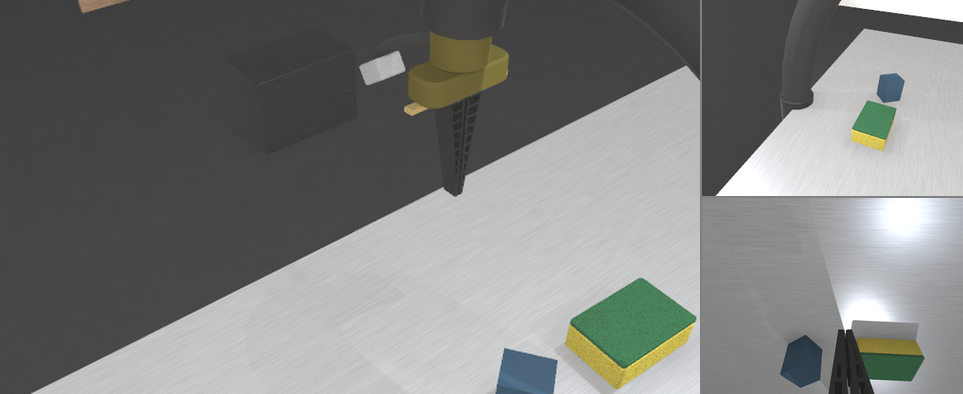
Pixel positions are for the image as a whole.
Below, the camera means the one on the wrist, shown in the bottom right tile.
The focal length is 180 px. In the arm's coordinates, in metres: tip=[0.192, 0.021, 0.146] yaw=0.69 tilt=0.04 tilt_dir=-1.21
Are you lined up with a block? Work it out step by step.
Block: pixel (802, 362)
Where the gripper would land: (840, 262)
Gap right in the picture ≈ -0.056 m
Gap up in the picture ≈ -0.147 m
Picture right, in the arm's axes = (cos(yaw), sin(yaw)) = (cos(0.69), sin(0.69)) = (0.771, 0.637)
Picture up, in the arm's axes = (-sin(yaw), cos(yaw)) = (-0.637, 0.771)
Move = gap right * picture right + gap up * picture up = -0.056 * (0.771, 0.637) + (-0.147) * (-0.637, 0.771) = (0.050, -0.149) m
Goal = tip + move = (0.192, 0.021) + (0.050, -0.149) = (0.242, -0.128) m
Distance to move = sqrt(0.050^2 + (-0.149)^2) = 0.157 m
Lined up (within 0.02 m)? 0.157 >= 0.02, so no
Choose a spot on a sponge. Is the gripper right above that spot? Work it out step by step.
Sponge: pixel (890, 358)
Where the gripper would land: (840, 262)
Gap right in the picture ≈ 0.091 m
Gap up in the picture ≈ -0.157 m
Picture right, in the arm's axes = (cos(yaw), sin(yaw)) = (cos(0.69), sin(0.69)) = (0.771, 0.637)
Picture up, in the arm's axes = (-sin(yaw), cos(yaw)) = (-0.637, 0.771)
Move = gap right * picture right + gap up * picture up = 0.091 * (0.771, 0.637) + (-0.157) * (-0.637, 0.771) = (0.170, -0.063) m
Goal = tip + move = (0.192, 0.021) + (0.170, -0.063) = (0.362, -0.042) m
Distance to move = sqrt(0.170^2 + (-0.063)^2) = 0.181 m
Lined up (within 0.02 m)? 0.181 >= 0.02, so no
